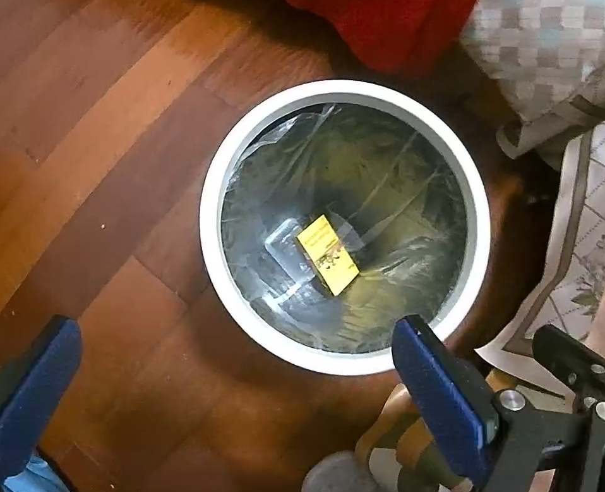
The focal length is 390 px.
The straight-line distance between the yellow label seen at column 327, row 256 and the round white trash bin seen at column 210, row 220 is 26.2 cm.
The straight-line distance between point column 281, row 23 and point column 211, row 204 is 53.2 cm.
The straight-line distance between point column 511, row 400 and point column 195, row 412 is 52.6 cm.
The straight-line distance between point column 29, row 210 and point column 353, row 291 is 53.9 cm.
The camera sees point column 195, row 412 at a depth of 51.7 cm.
